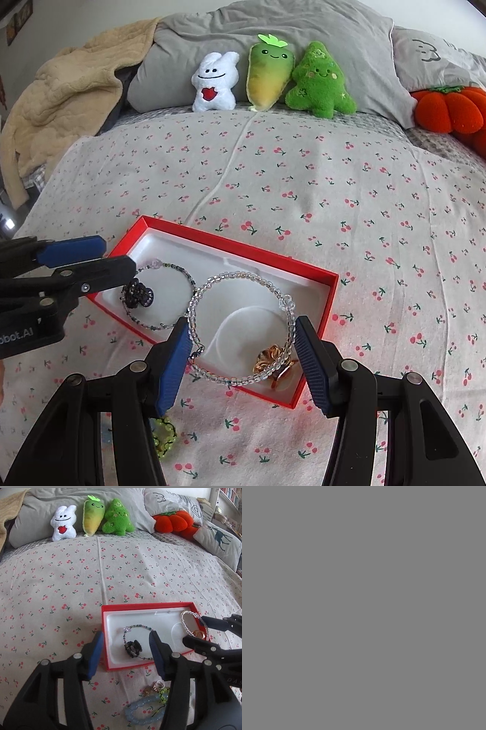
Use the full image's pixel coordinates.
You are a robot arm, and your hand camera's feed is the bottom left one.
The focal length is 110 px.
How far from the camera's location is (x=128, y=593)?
245mm

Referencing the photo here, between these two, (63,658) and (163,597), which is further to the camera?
(163,597)

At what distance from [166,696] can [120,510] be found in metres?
0.637

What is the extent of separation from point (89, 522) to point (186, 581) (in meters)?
0.450

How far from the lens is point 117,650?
0.147m

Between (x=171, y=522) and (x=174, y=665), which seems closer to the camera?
(x=174, y=665)

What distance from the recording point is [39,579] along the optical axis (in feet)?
0.794

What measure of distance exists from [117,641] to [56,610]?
141 millimetres

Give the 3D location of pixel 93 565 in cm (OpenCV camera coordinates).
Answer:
(-7.4, -11.7, 28.7)

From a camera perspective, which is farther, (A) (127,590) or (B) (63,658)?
(A) (127,590)

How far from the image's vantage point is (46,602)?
8.29 inches

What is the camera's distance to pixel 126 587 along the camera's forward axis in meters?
0.256

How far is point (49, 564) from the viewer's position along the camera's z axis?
0.848ft

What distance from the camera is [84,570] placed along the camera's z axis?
27.6 centimetres

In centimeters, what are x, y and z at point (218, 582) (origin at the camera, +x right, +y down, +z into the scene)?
(42.6, -11.3, 35.7)

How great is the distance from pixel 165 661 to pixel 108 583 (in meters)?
0.221

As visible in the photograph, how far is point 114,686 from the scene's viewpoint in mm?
145

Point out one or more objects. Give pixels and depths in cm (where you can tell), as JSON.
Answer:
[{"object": "dark ring", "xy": [133, 648]}, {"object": "thin beaded bracelet", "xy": [139, 626]}, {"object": "clear beaded bracelet", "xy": [186, 622]}, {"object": "light blue bead bracelet", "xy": [142, 709]}, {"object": "red box", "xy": [146, 605], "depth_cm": 18.1}, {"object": "gold ornament", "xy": [198, 634], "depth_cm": 16.0}]
